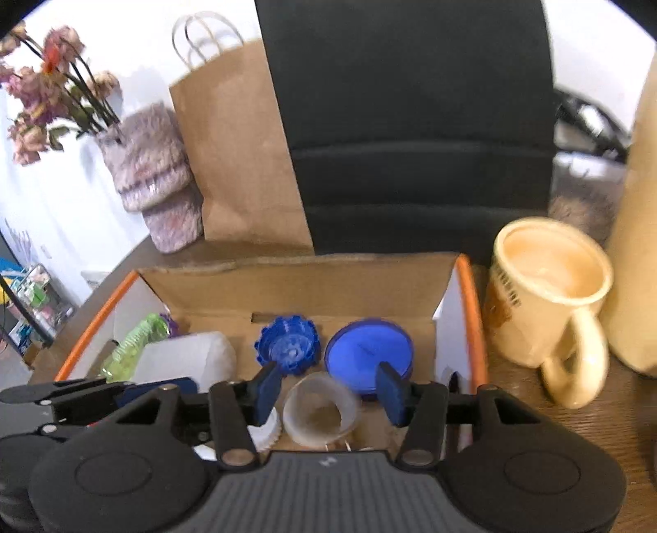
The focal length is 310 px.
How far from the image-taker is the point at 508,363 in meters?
0.203

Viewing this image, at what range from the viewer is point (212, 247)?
17.11 inches

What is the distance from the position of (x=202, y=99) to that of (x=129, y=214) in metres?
0.443

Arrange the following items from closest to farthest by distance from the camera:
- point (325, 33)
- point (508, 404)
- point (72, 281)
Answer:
point (508, 404) < point (325, 33) < point (72, 281)

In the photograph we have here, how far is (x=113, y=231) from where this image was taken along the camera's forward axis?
2.229 ft

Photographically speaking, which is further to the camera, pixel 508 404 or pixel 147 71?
pixel 147 71

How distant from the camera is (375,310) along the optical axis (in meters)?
0.251

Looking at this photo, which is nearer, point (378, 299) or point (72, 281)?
point (378, 299)

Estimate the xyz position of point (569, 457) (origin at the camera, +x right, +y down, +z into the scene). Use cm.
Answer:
(5.2, 3.6, 4.4)

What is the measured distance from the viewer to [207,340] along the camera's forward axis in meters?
0.230

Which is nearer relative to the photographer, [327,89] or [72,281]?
[327,89]

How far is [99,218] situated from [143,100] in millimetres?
453

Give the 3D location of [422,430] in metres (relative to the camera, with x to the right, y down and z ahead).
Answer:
(0.022, 0.033, 0.066)

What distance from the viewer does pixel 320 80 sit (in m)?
0.221

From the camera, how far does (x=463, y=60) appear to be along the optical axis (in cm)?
16.7

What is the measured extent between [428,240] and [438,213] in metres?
0.032

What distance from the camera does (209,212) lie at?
1.429 feet

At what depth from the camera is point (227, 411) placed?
75mm

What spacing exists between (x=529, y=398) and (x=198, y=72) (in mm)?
491

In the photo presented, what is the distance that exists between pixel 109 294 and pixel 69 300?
4.691ft

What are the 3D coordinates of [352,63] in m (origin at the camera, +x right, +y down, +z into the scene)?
(0.019, -0.194, 0.201)

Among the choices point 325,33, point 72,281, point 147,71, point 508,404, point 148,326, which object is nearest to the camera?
point 508,404

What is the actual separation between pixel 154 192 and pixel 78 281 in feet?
3.669
